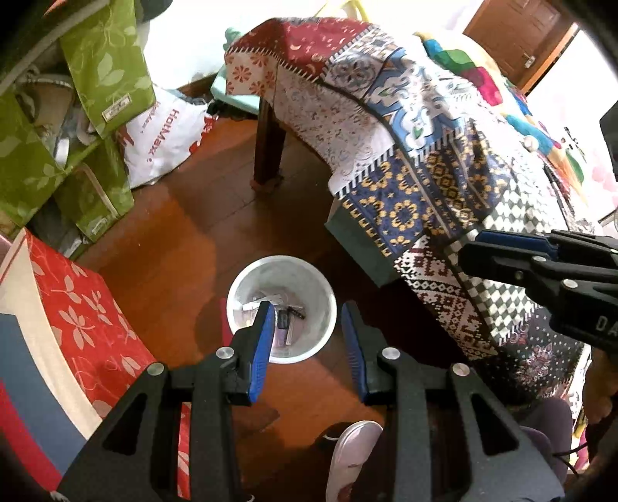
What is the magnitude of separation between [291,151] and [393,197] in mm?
564

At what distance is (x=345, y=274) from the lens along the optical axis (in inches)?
24.97

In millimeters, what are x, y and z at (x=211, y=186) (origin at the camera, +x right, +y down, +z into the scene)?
(-291, -184, 643)

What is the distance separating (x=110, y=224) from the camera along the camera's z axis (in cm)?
50.9

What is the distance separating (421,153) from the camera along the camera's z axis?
0.839 feet

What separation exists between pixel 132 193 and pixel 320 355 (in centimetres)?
72.7

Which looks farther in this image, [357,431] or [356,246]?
[356,246]

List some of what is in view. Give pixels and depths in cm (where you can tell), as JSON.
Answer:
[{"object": "white waste bin", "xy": [309, 280], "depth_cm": 43.7}, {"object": "white shopping bag", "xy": [162, 139], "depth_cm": 52.9}, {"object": "patchwork cloth", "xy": [425, 173], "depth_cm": 27.1}, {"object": "red floral box", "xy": [77, 309]}]

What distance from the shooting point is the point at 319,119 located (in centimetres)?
32.1

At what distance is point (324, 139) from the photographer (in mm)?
333

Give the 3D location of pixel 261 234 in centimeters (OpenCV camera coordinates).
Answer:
(-12.7, -3.8, 62.6)

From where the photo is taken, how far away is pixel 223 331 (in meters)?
0.514

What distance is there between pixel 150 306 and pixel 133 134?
1.580 feet

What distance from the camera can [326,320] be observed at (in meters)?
0.406

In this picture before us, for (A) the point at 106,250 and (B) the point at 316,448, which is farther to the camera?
(A) the point at 106,250

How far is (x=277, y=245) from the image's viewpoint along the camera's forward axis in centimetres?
62.5

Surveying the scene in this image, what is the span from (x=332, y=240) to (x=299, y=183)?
8.19 inches

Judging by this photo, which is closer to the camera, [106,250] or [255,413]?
[255,413]
